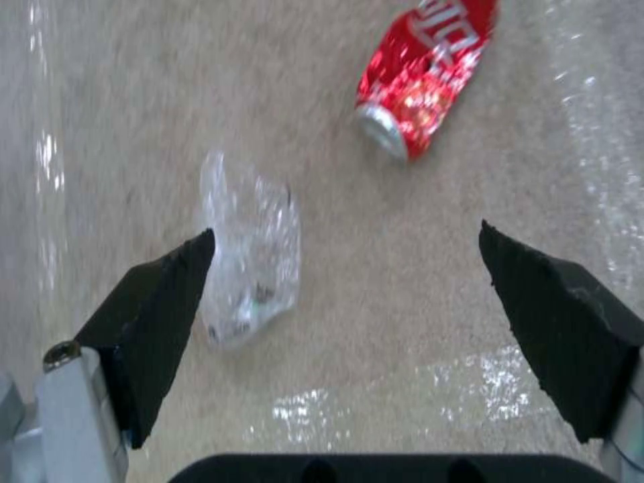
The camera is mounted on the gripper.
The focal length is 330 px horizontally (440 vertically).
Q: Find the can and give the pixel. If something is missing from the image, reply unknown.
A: <422, 74>
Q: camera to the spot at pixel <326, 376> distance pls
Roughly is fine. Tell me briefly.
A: Estimated at 29 cm.
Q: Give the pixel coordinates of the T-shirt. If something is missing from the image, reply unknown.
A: unknown
